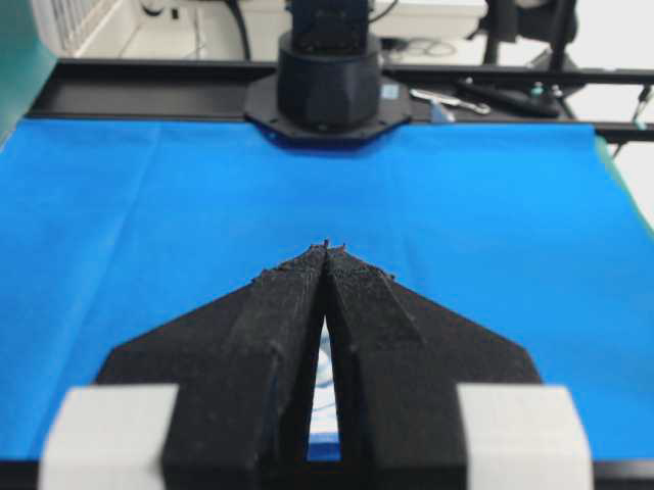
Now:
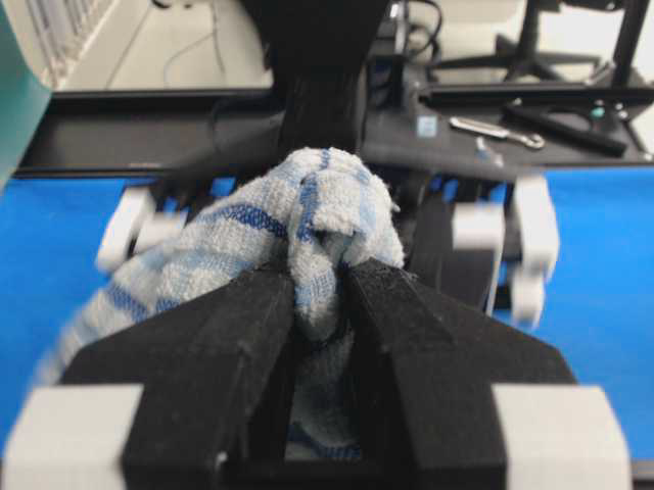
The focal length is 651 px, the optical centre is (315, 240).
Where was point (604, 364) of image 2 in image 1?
[529, 254]
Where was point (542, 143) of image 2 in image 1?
[487, 109]
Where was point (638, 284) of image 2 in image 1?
[560, 204]
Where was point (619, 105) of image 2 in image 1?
[556, 86]
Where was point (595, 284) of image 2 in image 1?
[525, 203]
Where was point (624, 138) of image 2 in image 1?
[558, 109]
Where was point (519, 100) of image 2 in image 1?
[470, 79]
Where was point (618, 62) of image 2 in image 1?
[554, 48]
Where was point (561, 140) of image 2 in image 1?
[505, 109]
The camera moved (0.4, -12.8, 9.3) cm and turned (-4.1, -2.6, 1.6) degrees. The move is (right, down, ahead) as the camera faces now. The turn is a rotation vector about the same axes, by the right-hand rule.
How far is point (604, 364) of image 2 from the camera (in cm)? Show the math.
Match in image 1: (529, 254)
Lens distortion: small
Without the rotation = (529, 254) rotated by (4.1, 2.6, -1.6) degrees = (562, 201)
Shift in y = 201 - 364 = -163 px
Pixels from centre = 201 - 240 = -39 px
Depth = (focal length * move down - pixels from centre * move ahead) / shift = (651 * (-12.8) - (-39) * 9.3) / (-163) = (-8332.8 - (-362.7)) / (-163) = -7970.1 / (-163) = 48.9 cm
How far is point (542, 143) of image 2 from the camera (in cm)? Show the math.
Match in image 1: (487, 109)
Lens distortion: small
Without the rotation = (487, 109) rotated by (4.1, 2.6, -1.6) degrees = (518, 52)
Shift in y = 52 - 143 = -91 px
Pixels from centre = 52 - 240 = -188 px
Depth = (focal length * move down - pixels from centre * move ahead) / shift = (651 * (-12.8) - (-188) * 9.3) / (-91) = (-8332.8 - (-1748.4)) / (-91) = -6584.4 / (-91) = 72.4 cm
